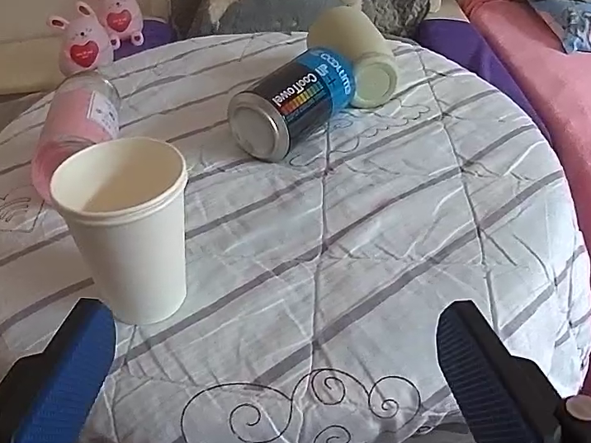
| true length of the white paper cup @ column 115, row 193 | 10.5 cm |
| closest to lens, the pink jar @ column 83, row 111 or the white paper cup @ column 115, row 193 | The white paper cup |
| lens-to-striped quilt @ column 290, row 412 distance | 24.5 cm |
